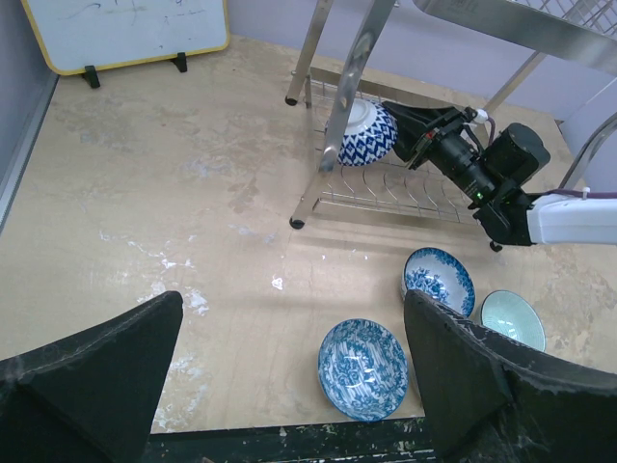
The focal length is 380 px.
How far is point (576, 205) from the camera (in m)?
0.451
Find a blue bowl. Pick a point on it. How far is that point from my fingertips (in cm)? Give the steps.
Where the fingertips would meet: at (292, 298), depth ~ 14.8 cm
Blue bowl: at (371, 134), depth ~ 53.9 cm
Forward = object depth - fingertip depth = 53.9 - 14.8 = 39.1 cm
Right of the fingertips ~ 9.2 cm
Down from the fingertips ~ -16.9 cm
Total distance = sqrt(forward**2 + right**2 + down**2) = sqrt(39.1**2 + 9.2**2 + (-16.9)**2) = 43.6 cm
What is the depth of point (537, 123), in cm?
96.5
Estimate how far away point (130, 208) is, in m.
0.508
